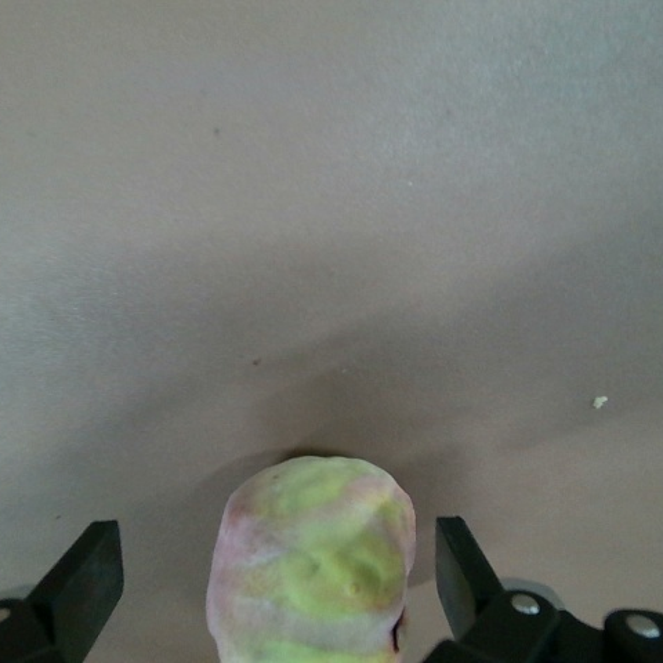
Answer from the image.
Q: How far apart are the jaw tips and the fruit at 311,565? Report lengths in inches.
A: 0.7 in.
